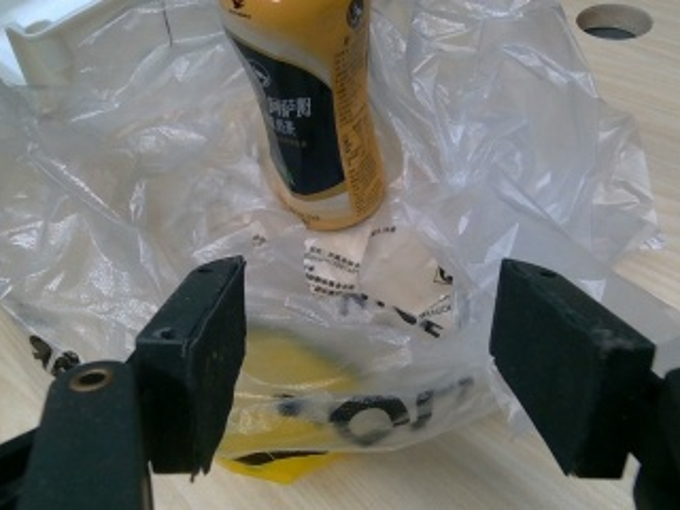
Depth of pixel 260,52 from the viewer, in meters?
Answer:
Depth: 0.175 m.
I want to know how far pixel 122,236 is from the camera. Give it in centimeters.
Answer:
About 18.7 cm.
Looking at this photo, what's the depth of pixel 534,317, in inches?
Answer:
Depth: 3.3 in.
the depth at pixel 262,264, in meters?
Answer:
About 0.244 m.
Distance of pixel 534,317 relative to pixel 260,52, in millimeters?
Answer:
Around 143 mm.
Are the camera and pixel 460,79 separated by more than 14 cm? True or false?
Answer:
true
